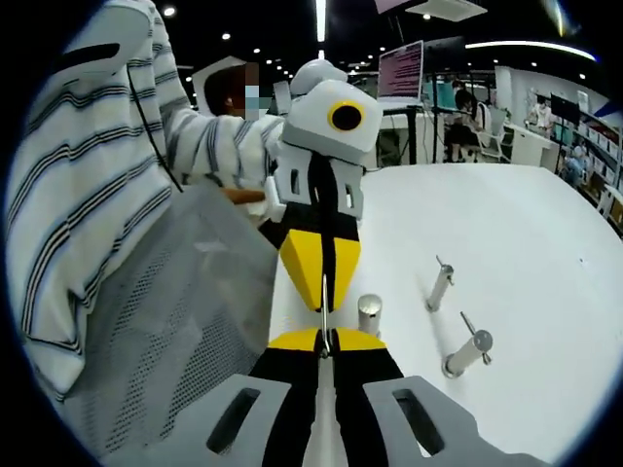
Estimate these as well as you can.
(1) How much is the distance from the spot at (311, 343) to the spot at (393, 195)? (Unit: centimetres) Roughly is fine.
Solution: 39 cm
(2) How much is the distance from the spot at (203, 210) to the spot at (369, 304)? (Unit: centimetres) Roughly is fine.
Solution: 22 cm
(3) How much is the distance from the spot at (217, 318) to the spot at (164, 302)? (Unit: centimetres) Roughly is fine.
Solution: 7 cm
